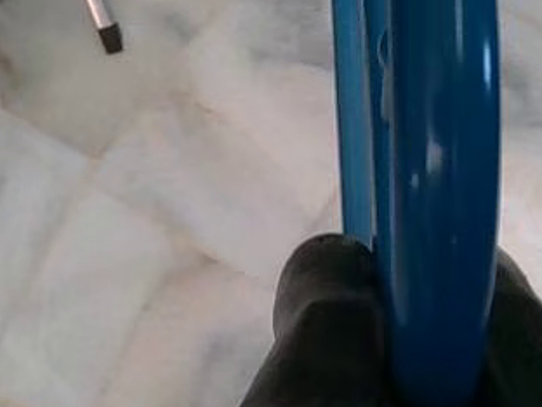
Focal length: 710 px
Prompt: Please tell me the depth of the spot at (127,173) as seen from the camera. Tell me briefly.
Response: 0.853 meters or so.

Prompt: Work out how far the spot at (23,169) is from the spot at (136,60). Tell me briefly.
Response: Around 0.198 meters, point to point.

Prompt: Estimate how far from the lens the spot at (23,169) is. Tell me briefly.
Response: It's 0.884 meters away.

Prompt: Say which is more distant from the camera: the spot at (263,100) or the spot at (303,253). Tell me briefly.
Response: The spot at (263,100), I'd say.

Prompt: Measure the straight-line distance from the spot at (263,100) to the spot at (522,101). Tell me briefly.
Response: My estimate is 0.301 meters.

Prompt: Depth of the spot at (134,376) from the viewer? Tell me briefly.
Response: Close to 0.751 meters.

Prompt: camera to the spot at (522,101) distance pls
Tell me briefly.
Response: Its depth is about 0.789 meters.

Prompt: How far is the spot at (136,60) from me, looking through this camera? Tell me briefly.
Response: I'd estimate 0.915 meters.

